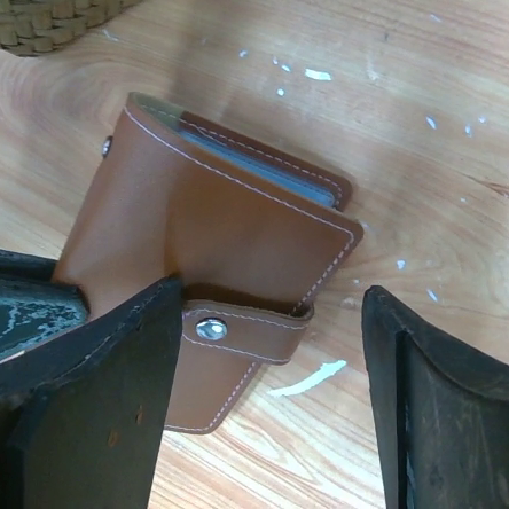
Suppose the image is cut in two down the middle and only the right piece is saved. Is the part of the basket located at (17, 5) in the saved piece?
no

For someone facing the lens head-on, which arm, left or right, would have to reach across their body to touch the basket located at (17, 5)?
left

